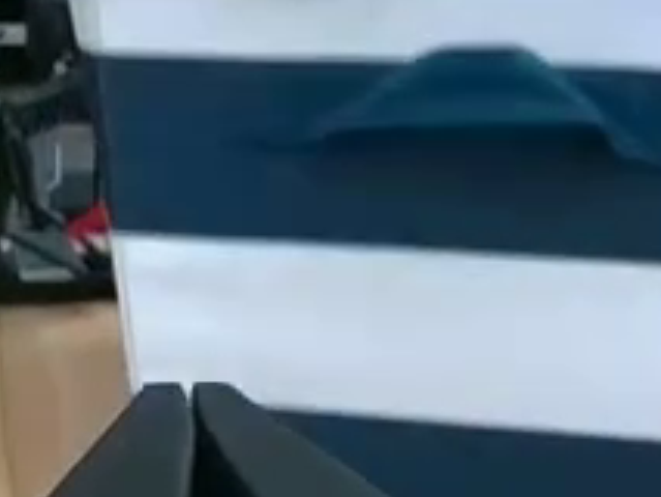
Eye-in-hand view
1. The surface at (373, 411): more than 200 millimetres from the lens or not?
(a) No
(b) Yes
b
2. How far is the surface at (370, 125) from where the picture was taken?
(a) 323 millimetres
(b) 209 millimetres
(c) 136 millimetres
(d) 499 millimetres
a
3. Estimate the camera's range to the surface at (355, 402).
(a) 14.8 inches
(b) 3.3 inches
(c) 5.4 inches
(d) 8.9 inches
a
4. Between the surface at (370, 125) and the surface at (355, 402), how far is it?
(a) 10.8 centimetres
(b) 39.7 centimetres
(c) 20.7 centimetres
a
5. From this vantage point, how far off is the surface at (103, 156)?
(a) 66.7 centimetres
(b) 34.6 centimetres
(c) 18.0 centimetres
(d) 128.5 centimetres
b
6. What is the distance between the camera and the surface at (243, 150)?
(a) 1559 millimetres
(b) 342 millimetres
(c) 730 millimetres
b
